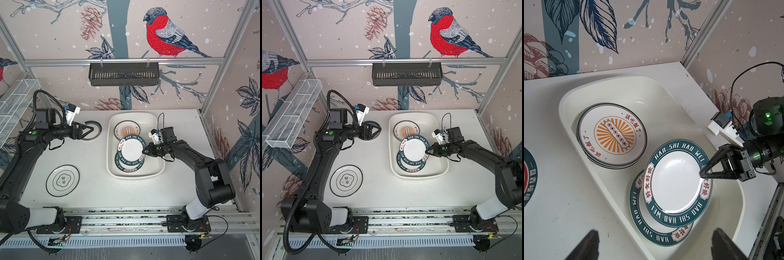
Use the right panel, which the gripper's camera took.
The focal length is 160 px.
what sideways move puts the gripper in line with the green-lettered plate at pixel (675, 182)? right by 5.0 centimetres
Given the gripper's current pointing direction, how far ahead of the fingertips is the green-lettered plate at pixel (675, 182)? 23.5 centimetres
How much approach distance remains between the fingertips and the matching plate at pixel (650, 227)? 19.0 centimetres
